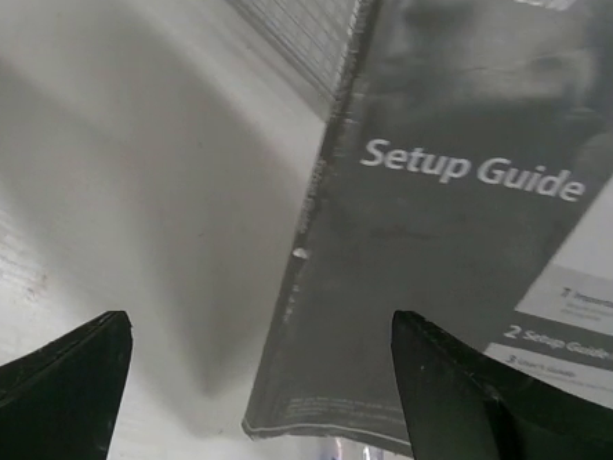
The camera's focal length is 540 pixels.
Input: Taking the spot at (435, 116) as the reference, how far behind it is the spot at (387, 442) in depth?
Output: Approx. 9.5 centimetres.
